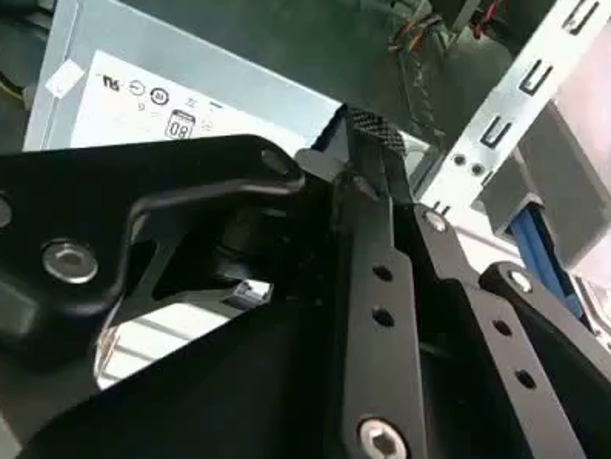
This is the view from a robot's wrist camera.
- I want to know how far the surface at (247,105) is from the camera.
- 0.21 metres
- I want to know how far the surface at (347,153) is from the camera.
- 0.15 metres
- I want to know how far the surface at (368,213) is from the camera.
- 0.11 metres
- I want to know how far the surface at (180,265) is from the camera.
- 0.10 metres
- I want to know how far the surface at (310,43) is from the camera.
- 0.24 metres
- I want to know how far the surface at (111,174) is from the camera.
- 0.09 metres
